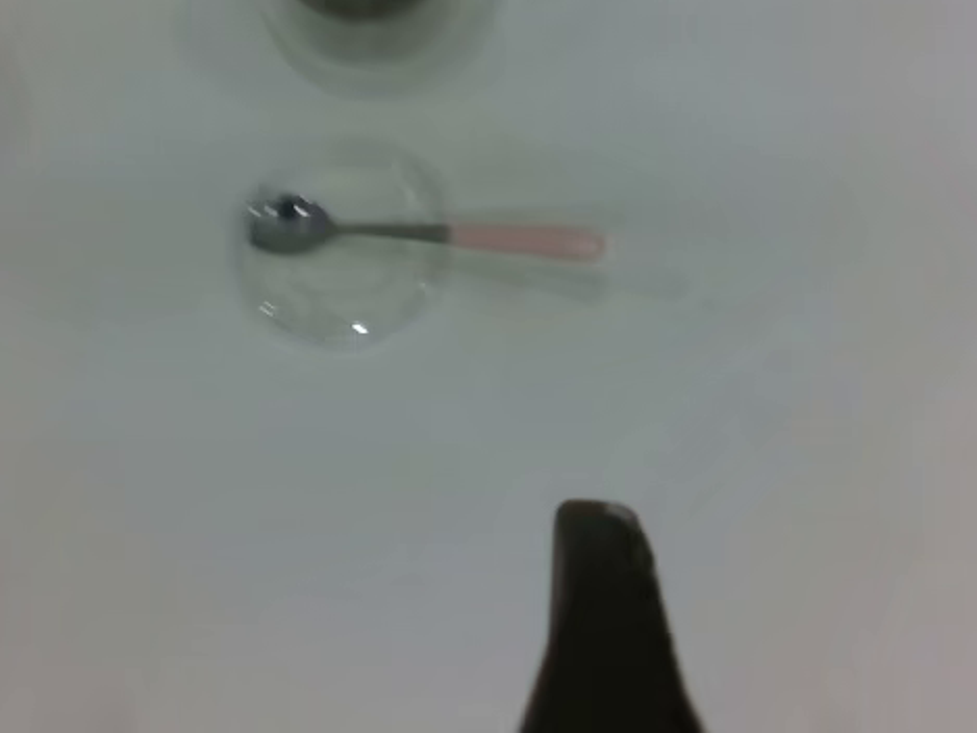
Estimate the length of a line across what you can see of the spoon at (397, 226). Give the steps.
Actual size ~ 14.1 cm
Opposite edges: (248, 222), (596, 232)
Size in the image = sqrt((596 - 248)**2 + (232 - 222)**2) = 348 px
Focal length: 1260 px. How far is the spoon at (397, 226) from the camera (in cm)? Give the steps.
Distance = focal length * actual size / size in the image = 1260 * 14.1 / 348 = 51.1 cm
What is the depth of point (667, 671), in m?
0.09
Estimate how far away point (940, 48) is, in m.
0.52
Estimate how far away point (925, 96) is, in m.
0.51
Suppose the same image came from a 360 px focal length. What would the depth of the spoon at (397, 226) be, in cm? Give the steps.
Distance = focal length * actual size / size in the image = 360 * 14.1 / 348 = 14.6 cm
